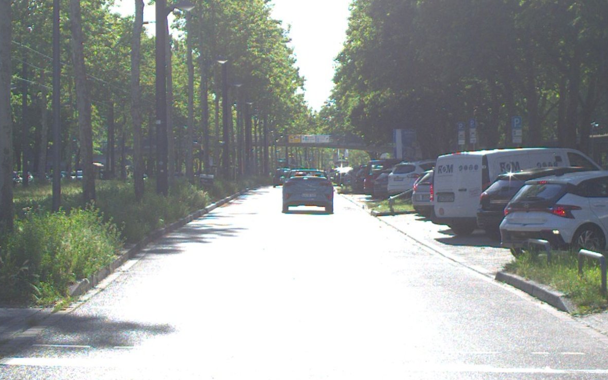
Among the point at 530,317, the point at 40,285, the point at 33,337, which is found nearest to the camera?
the point at 33,337

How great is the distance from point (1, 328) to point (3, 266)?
3.26 meters

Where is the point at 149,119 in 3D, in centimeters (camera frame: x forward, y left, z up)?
(4577, 400, 183)

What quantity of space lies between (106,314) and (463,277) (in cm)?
819

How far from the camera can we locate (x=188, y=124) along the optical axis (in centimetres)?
5791

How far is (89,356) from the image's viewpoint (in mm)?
14102

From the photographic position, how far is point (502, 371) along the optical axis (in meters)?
13.6

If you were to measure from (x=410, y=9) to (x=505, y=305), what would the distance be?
2372 inches

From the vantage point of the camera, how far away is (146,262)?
2699 centimetres

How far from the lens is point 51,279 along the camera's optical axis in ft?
65.0

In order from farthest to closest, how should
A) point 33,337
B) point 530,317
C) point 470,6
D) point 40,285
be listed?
point 470,6
point 40,285
point 530,317
point 33,337

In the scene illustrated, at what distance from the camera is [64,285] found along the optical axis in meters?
19.9

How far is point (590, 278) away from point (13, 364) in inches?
369

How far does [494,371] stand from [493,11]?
176 feet

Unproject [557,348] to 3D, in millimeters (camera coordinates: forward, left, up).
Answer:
(15446, -2214, -1373)

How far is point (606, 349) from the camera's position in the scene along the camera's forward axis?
1548cm

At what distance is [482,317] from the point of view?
1841 cm

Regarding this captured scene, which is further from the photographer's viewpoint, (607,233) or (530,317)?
(607,233)

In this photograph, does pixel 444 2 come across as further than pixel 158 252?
Yes

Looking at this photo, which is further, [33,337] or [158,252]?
[158,252]

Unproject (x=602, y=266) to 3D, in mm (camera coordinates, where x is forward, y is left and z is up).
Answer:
(22423, -3784, -961)

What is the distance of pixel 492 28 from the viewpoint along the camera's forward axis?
68008 mm

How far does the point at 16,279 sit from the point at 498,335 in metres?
5.80
